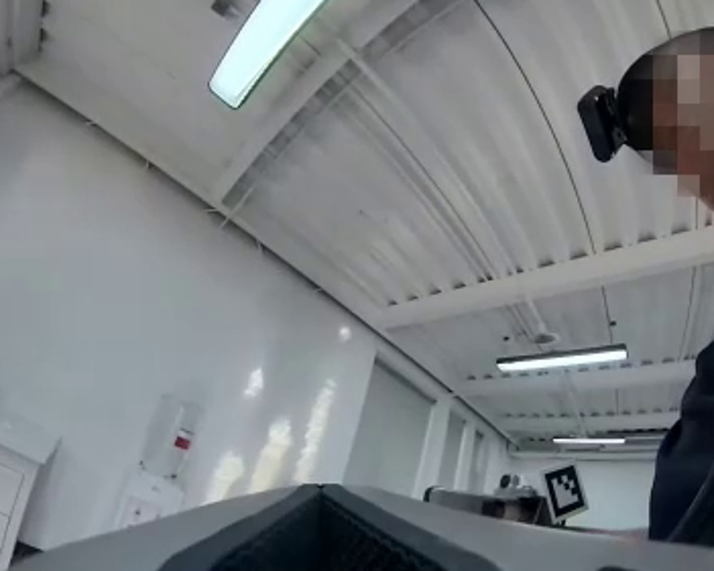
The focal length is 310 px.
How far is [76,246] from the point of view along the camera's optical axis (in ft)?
5.12

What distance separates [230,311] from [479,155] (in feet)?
6.62

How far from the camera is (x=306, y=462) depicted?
7.699 feet

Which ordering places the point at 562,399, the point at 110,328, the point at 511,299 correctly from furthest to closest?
1. the point at 562,399
2. the point at 511,299
3. the point at 110,328

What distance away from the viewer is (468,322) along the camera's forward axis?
3092mm

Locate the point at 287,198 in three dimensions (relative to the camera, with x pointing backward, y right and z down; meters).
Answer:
(-2.348, -0.525, -0.691)

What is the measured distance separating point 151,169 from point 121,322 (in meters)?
1.25

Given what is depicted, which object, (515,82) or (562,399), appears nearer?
(515,82)

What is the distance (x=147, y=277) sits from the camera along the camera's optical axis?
1.87m

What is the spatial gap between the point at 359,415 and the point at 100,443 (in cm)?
230.6

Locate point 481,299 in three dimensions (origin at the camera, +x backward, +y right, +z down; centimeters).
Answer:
(-250.3, 103.0, 10.0)

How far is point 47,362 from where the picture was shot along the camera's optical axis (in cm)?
125.3

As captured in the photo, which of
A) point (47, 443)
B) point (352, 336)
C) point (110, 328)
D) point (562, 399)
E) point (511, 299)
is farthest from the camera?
point (562, 399)

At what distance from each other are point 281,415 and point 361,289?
1.46 meters

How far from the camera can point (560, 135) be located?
58.32 inches

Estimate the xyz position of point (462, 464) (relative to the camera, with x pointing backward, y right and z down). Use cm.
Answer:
(-430.8, 177.0, 279.2)

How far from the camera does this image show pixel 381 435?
10.895ft

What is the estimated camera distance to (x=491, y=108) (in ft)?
4.91

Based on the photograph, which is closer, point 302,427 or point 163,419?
point 163,419

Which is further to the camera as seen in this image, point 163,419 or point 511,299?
point 511,299

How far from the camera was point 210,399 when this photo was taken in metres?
1.94

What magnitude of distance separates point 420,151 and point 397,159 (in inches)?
5.84

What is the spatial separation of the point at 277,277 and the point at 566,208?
2257mm
